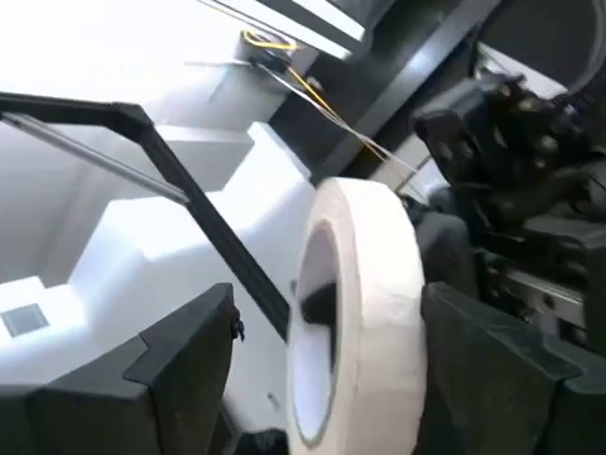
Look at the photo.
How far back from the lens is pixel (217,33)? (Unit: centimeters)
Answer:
253.9 cm.
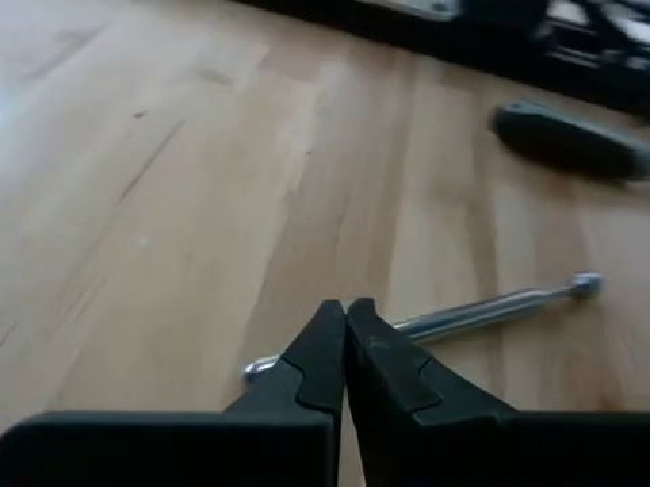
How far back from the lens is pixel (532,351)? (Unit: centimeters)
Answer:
16.2 cm.
